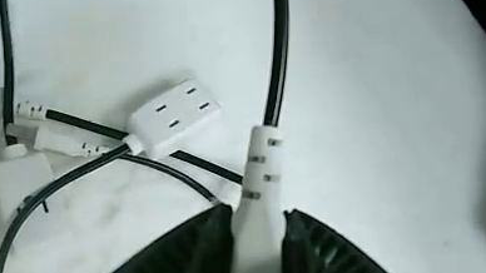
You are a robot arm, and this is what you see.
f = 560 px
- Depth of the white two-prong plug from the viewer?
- Looks like 122 millimeters.
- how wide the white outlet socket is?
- I'd put it at 30 millimeters.
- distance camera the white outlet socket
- It's about 328 millimeters away.
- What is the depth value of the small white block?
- 300 millimeters, roughly.
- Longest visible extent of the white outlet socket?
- It comes to about 57 millimeters.
